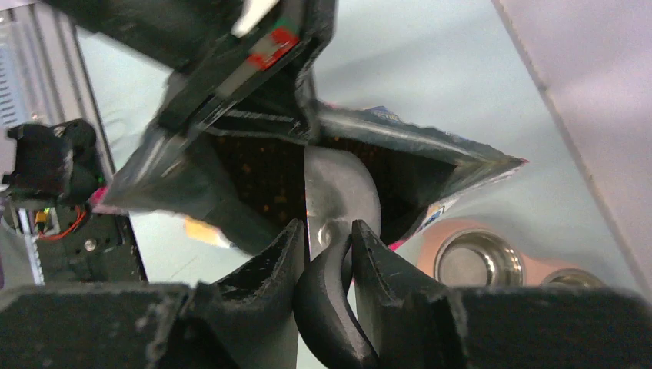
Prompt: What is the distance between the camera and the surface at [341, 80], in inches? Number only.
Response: 21.6

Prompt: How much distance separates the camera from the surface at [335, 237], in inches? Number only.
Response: 5.7

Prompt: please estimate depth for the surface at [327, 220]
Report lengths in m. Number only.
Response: 0.161

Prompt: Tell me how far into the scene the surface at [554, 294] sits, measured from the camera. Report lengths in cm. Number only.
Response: 3.4

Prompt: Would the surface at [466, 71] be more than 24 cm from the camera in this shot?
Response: yes

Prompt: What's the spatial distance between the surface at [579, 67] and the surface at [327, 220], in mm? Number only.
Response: 583

